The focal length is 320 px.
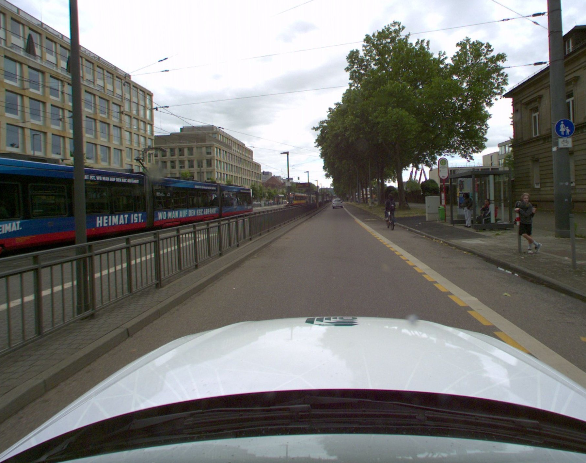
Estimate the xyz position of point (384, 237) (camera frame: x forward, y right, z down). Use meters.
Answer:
(12.82, 3.83, 0.25)

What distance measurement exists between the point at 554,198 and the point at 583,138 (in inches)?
179

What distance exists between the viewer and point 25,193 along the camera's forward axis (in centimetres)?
1213

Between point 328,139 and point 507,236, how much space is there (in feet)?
76.4

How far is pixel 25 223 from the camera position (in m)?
12.2

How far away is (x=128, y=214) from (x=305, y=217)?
13833mm

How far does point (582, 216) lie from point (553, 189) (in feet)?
22.1

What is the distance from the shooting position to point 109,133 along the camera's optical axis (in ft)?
173

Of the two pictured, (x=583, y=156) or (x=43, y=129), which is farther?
(x=43, y=129)

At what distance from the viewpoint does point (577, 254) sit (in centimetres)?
702

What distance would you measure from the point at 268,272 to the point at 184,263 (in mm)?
2195

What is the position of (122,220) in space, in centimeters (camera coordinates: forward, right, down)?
(1700, -844, -62)

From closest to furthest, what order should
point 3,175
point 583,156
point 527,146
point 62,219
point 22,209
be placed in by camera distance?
point 3,175 < point 22,209 < point 62,219 < point 583,156 < point 527,146

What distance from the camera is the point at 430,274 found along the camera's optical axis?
640 centimetres

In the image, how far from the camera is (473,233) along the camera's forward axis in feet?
38.6

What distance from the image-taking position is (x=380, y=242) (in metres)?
11.3

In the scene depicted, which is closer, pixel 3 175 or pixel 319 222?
pixel 3 175

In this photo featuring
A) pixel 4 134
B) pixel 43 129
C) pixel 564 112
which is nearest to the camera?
pixel 564 112

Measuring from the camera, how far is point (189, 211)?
2415cm

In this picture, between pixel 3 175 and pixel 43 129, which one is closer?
pixel 3 175

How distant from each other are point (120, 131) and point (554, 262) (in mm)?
62420

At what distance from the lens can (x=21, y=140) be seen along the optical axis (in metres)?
39.5

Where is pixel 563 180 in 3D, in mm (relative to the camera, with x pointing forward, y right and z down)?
(18913, 17975, -3245)
